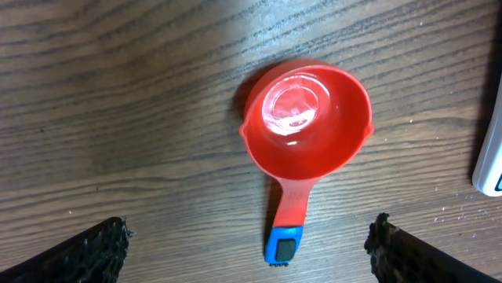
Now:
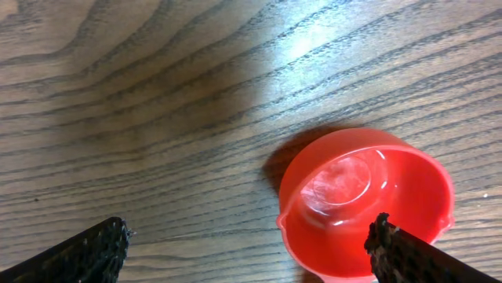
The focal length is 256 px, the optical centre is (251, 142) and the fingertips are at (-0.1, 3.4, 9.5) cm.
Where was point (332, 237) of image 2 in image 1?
[289, 152]
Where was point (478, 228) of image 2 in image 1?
[406, 148]
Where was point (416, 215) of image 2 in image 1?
[350, 129]
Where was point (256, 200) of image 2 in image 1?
[228, 127]
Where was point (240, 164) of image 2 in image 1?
[213, 96]
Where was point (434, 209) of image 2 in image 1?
[361, 122]
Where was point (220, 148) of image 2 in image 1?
[195, 82]
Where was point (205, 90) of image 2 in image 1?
[181, 31]
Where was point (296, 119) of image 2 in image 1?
[257, 56]
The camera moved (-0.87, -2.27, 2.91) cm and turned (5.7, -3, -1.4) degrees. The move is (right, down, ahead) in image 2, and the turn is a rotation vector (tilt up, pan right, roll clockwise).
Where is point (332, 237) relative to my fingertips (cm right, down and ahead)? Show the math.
Same point in image 1: (289, 152)
Lens distortion: small
Corrected for the turn = (289, 152) rotated by (-5.7, 3, 1.4) degrees = (303, 179)
Shift in y = 179 - 237 = -58 px
Pixels from centre = 179 - 142 = 37 px
Depth = (focal length * move down - pixels from centre * move ahead) / shift = (256 * (-2.27) - 37 * 2.91) / (-58) = (-581.12 - 107.67) / (-58) = -688.79 / (-58) = 11.9 cm
Right of the camera = (x - centre x) * depth / focal length = (332 - 251) * 11.9 / 256 = 3.8 cm
Down from the camera = (y - centre y) * depth / focal length = (237 - 142) * 11.9 / 256 = 4.4 cm
Offset = (right, down, depth) - fingertips = (3.8, 4.4, 11.9) - (-0.1, 3.4, 9.5) = (3.9, 1.0, 2.4) cm
Between the fingers? no
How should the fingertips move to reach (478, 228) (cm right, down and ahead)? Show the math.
Same point in image 1: (406, 148)
Lens distortion: small
Corrected for the turn = (406, 148) rotated by (-5.7, 3, 1.4) degrees = (426, 178)
Shift in x = 426 - 478 = -52 px
Pixels from centre = 426 - 251 = 175 px
Depth = (focal length * move right - pixels from centre * move ahead) / shift = (256 * (-0.87) - 175 * 2.91) / (-52) = (-222.72 - 509.25) / (-52) = -731.97 / (-52) = 14.1 cm
Right of the camera ~ 12.7 cm
Down from the camera ~ 4.8 cm
Offset = (right, down, depth) - fingertips = (12.7, 4.8, 14.1) - (-0.1, 3.4, 9.5) = (12.8, 1.4, 4.6) cm
Between the fingers? no
